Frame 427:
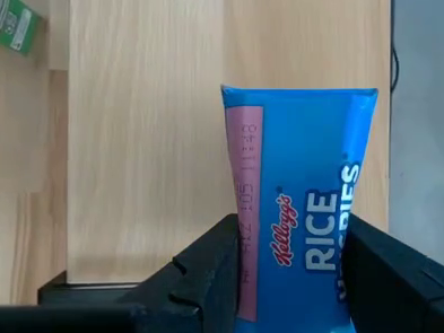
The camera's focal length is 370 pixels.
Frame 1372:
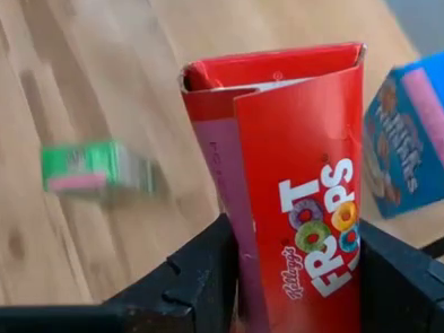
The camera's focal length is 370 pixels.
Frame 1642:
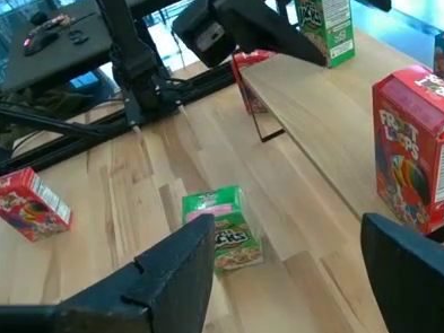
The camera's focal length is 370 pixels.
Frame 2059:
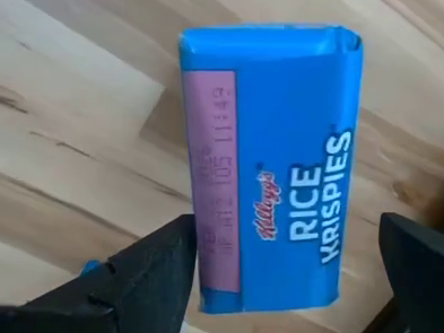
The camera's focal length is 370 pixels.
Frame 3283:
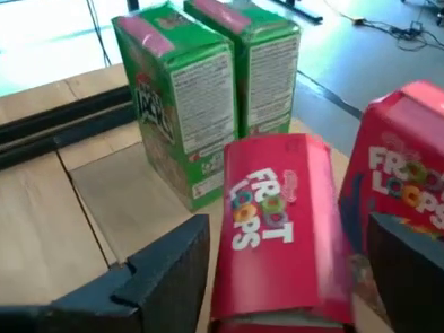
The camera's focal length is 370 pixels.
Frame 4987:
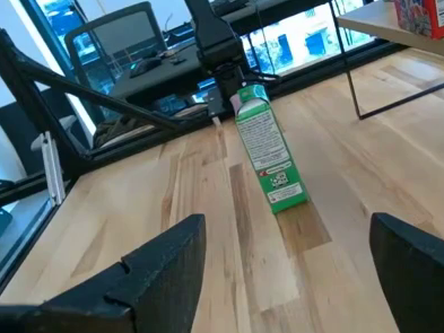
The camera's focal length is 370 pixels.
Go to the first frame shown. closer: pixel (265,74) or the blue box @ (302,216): blue box @ (302,216)
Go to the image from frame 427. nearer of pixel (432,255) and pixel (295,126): pixel (295,126)
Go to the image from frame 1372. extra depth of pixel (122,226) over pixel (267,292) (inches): 15
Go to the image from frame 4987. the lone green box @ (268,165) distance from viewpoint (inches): 15
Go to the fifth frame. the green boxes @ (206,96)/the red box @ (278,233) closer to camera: red box
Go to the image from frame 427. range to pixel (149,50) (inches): 9
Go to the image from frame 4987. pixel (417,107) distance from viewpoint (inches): 19
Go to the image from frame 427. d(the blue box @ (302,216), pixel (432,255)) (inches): 55
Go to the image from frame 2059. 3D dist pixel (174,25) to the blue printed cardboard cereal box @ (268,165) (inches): 5
